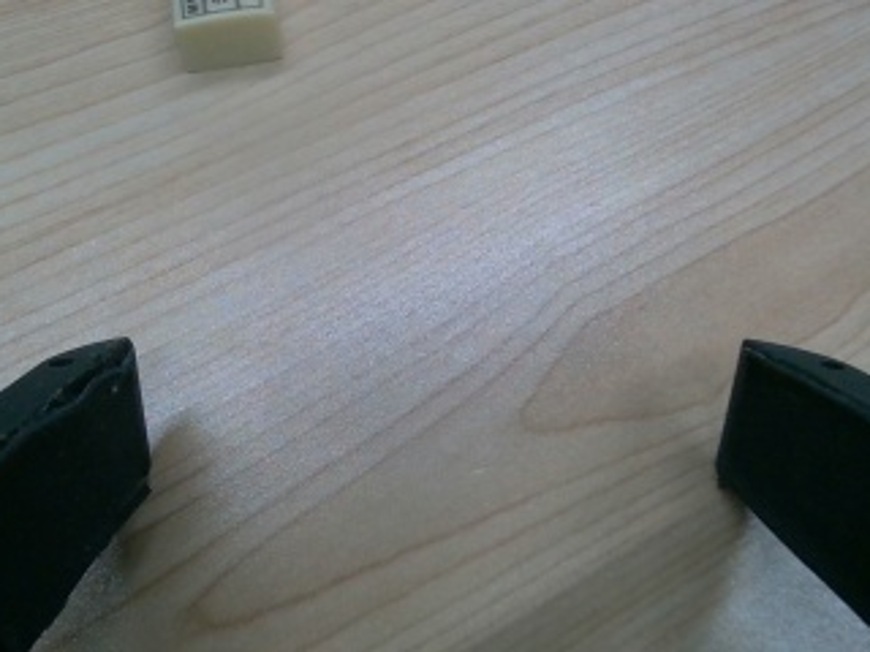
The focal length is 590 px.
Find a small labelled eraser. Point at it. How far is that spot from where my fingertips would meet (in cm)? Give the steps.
Where the fingertips would meet: pixel (423, 365), depth ≈ 11.4 cm
Small labelled eraser: pixel (227, 44), depth ≈ 13.2 cm
Forward = object depth − fingertip depth = 13.2 − 11.4 = 1.8 cm
Right of the fingertips ≈ -4.2 cm
Down from the fingertips ≈ -7.1 cm
Distance = √(forward² + right² + down²) = √(1.8² + (-4.2)² + (-7.1)²) = 8.4 cm
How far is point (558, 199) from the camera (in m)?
0.12
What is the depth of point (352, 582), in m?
0.09
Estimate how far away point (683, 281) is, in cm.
11.3
